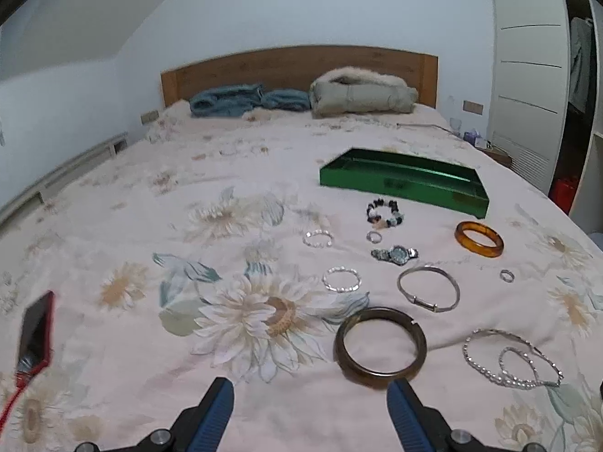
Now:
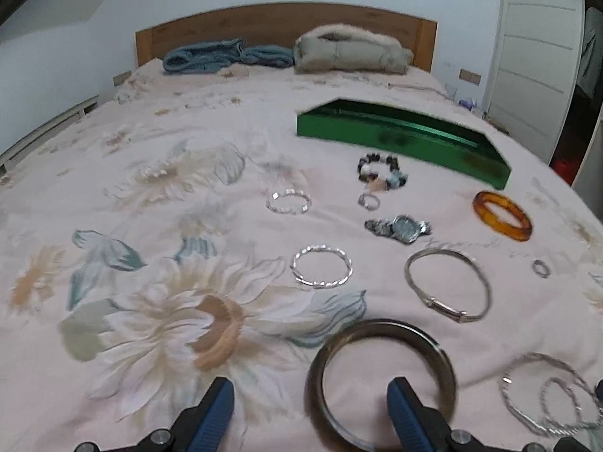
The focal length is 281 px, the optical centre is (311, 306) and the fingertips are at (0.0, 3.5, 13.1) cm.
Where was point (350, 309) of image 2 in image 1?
[359, 301]
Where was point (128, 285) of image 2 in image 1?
[209, 290]
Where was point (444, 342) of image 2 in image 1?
[420, 321]
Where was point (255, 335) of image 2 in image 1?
[304, 315]
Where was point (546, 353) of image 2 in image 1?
[501, 329]
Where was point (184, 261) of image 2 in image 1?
[251, 277]
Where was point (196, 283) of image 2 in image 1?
[261, 290]
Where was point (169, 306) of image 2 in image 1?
[246, 302]
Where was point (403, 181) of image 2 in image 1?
[400, 220]
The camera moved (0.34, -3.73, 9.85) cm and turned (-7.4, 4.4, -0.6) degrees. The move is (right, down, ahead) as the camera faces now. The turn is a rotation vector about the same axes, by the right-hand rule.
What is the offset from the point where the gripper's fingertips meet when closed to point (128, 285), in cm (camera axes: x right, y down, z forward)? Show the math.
In image 1: (209, 290)
Lens distortion: too large to triangulate
Depth ≈ 16.1 cm
Right of the camera ≈ -12.4 cm
Down from the camera ≈ -1.4 cm
From the fingertips = (right, down, depth) − fingertips = (-12.4, -1.4, 16.1) − (0.0, 3.5, 13.1) = (-12.4, -4.9, 3.0) cm
Between the fingers? no
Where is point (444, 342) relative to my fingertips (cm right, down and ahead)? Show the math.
In image 1: (420, 321)
Lens distortion: significant, but it mostly cancels in the depth
Without the rotation = (420, 321) rotated by (7.4, -4.4, 0.6) degrees = (396, 286)
Shift in y = 286 − 342 = -56 px
Pixels from centre = 286 − 306 = -20 px
Depth = (focal length × move down − pixels from centre × move ahead) / shift = (281 × (-3.73) − (-20) × 9.85) / (-56) = (-1048.13 − (-197)) / (-56) = -851.13 / (-56) = 15.2 cm
Right of the camera ≈ 7.9 cm
Down from the camera ≈ 2.2 cm
From the fingertips = (right, down, depth) − fingertips = (7.9, 2.2, 15.2) − (0.0, 3.5, 13.1) = (7.9, -1.3, 2.1) cm
Between the fingers? no
